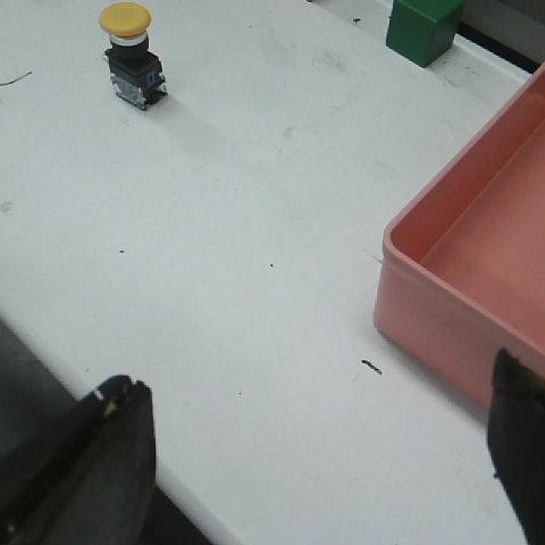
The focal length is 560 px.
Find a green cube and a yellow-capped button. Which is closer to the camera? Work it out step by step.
Green cube: pixel (421, 27), depth ≈ 50.7 cm
Yellow-capped button: pixel (124, 19), depth ≈ 42.3 cm
Compare the depths: 42.3 < 50.7
Closer: yellow-capped button
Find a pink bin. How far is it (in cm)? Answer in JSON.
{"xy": [533, 250], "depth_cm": 42.2}
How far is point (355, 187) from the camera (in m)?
0.45
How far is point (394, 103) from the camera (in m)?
0.51
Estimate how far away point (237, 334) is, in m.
0.37
